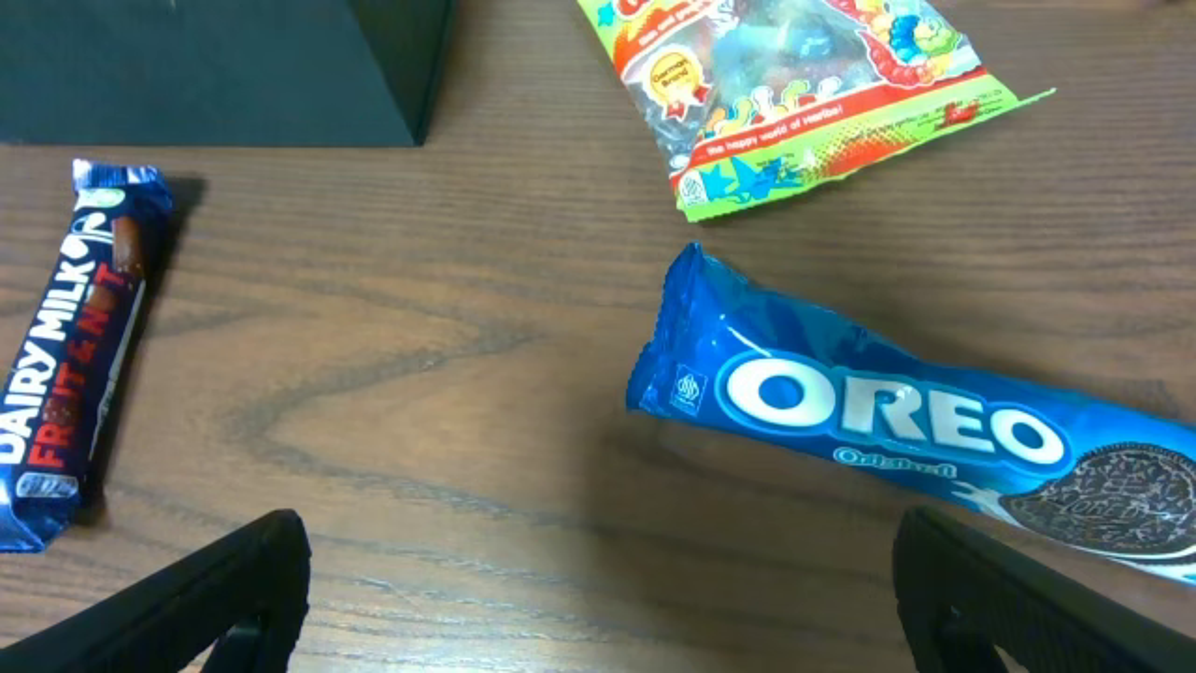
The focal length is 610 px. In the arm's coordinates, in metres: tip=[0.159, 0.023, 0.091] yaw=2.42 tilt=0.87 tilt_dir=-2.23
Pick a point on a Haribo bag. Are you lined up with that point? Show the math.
Haribo bag: pixel (787, 90)
Where the gripper would land if lowered straight down: (615, 586)
Offset right in the picture ≈ 0.068 m
Offset up in the picture ≈ 0.174 m
Picture right, in the arm's axes = (cos(yaw), sin(yaw)) = (cos(2.42), sin(2.42)) = (-0.751, 0.661)
Picture up, in the arm's axes = (-sin(yaw), cos(yaw)) = (-0.661, -0.751)
Move = offset right · picture right + offset up · picture up = 0.068 · (-0.751, 0.661) + 0.174 · (-0.661, -0.751) = (-0.166, -0.086) m
Target = tip + move = (0.159, 0.023) + (-0.166, -0.086) = (-0.007, -0.063) m
Length of the move = √((-0.166)² + (-0.086)²) = 0.187 m
Lined up (within 0.02 m)? 0.187 ≥ 0.02, so no
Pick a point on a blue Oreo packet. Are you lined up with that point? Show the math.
Blue Oreo packet: pixel (761, 371)
Where the gripper would land if lowered straight down: (615, 586)
Offset right in the picture ≈ 0.043 m
Offset up in the picture ≈ 0.055 m
Picture right, in the arm's axes = (cos(yaw), sin(yaw)) = (cos(2.42), sin(2.42)) = (-0.751, 0.661)
Picture up, in the arm's axes = (-sin(yaw), cos(yaw)) = (-0.661, -0.751)
Move = offset right · picture right + offset up · picture up = 0.043 · (-0.751, 0.661) + 0.055 · (-0.661, -0.751) = (-0.069, -0.013) m
Target = tip + move = (0.159, 0.023) + (-0.069, -0.013) = (0.090, 0.010) m
Length of the move = √((-0.069)² + (-0.013)²) = 0.070 m
Lined up (within 0.02 m)? 0.070 ≥ 0.02, so no
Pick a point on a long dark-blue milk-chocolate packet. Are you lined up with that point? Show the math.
Long dark-blue milk-chocolate packet: pixel (64, 374)
Where the gripper would land if lowered straight down: (615, 586)
Offset right in the picture ≈ -0.187 m
Offset up in the picture ≈ 0.063 m
Picture right, in the arm's axes = (cos(yaw), sin(yaw)) = (cos(2.42), sin(2.42)) = (-0.751, 0.661)
Picture up, in the arm's axes = (-sin(yaw), cos(yaw)) = (-0.661, -0.751)
Move = offset right · picture right + offset up · picture up = -0.187 · (-0.751, 0.661) + 0.063 · (-0.661, -0.751) = (0.099, -0.171) m
Target = tip + move = (0.159, 0.023) + (0.099, -0.171) = (0.258, -0.148) m
Length of the move = √(0.099² + (-0.171)²) = 0.198 m
Lined up (within 0.02 m)? 0.198 ≥ 0.02, so no
